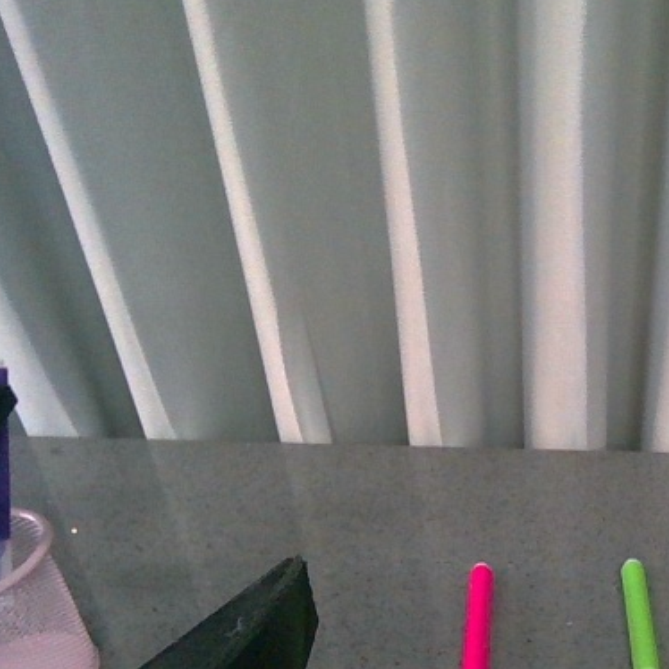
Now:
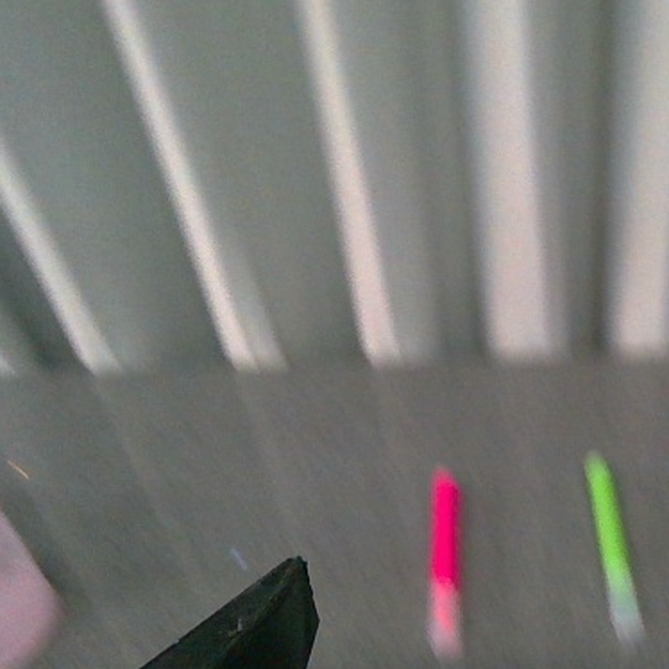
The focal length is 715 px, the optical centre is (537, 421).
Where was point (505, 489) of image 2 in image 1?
[538, 581]
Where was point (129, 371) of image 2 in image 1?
[184, 439]
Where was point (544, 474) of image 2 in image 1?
[578, 569]
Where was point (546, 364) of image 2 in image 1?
[584, 456]
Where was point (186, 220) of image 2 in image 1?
[254, 303]
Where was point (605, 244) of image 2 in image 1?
[648, 344]
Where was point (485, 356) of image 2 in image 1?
[526, 450]
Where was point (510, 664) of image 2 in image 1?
out of view
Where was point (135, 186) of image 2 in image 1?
[209, 269]
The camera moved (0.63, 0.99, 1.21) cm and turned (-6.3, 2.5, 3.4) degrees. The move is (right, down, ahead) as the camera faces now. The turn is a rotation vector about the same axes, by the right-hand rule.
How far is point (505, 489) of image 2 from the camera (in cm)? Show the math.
In image 1: (538, 581)
Lens distortion: small
With the camera's turn undone = (538, 581) rotated by (6.3, -2.5, -3.4) degrees = (514, 501)
Disparity in y = 501 - 489 = 12 px
Pixels from centre = 501 - 421 = 80 px
Depth = (focal length * move down - pixels from centre * move ahead) / disparity = (715 * 0.99 - 80 * 1.21) / 12 = (707.85 - 96.8) / 12 = 611.05 / 12 = 50.9 cm
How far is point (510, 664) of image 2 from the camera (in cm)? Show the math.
In image 1: out of view, so can't triangulate
Estimated depth: about 38.5 cm
